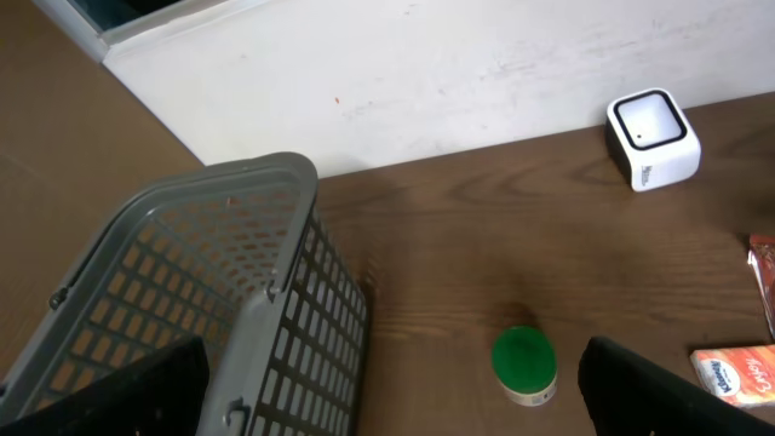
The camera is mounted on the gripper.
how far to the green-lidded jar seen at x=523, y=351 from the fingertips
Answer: 36.7 cm
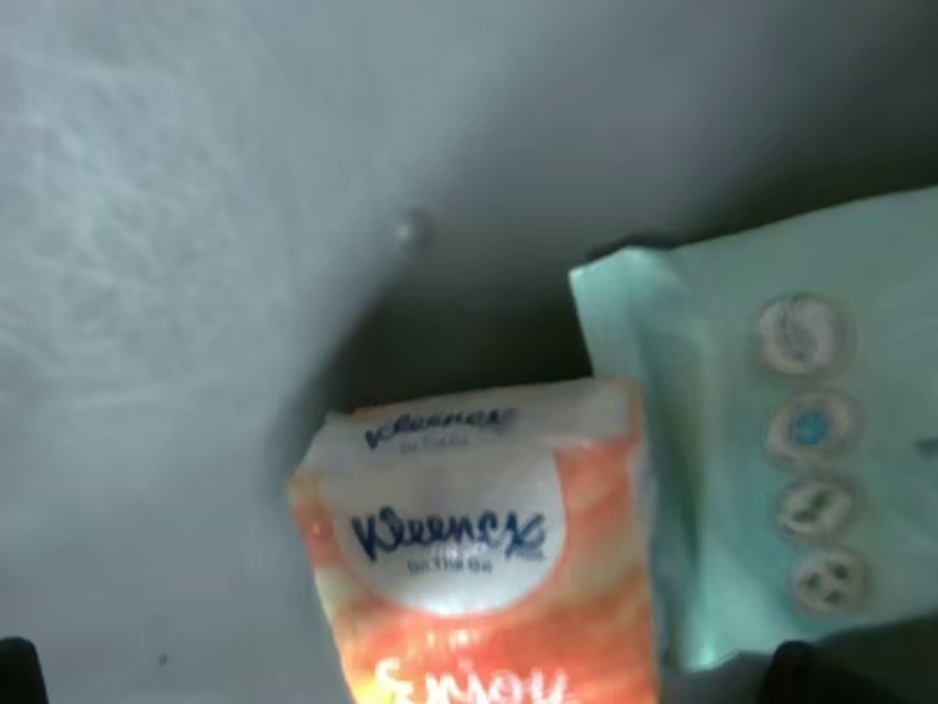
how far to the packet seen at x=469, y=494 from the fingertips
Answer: 3.0 cm
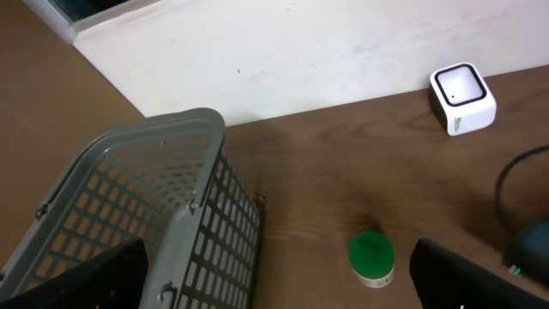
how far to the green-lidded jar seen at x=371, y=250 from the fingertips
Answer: 36.7 cm
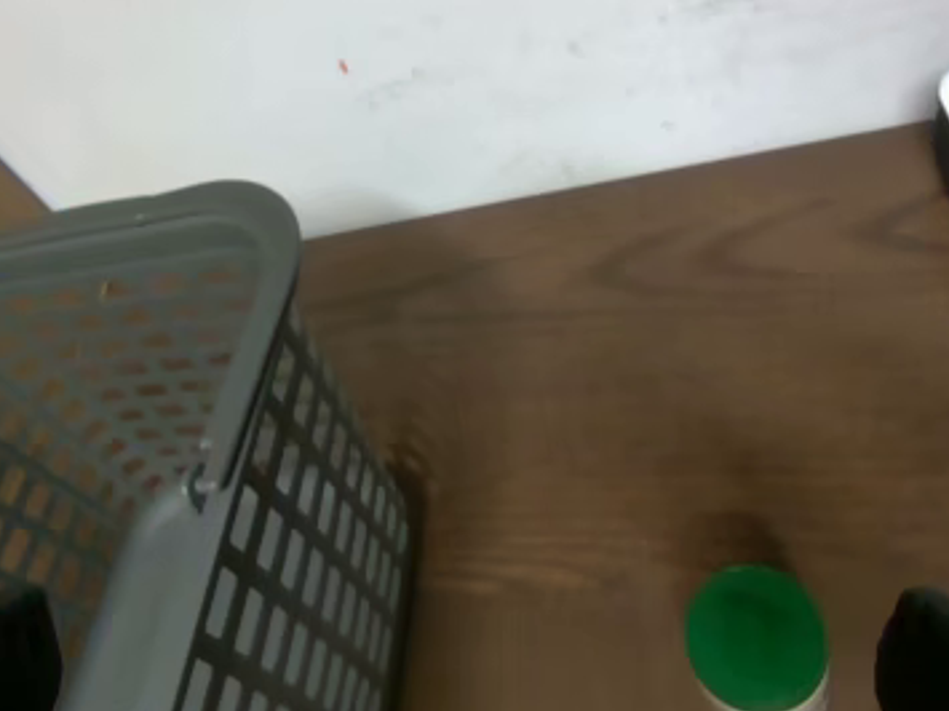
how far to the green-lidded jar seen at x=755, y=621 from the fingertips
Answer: 36.7 cm
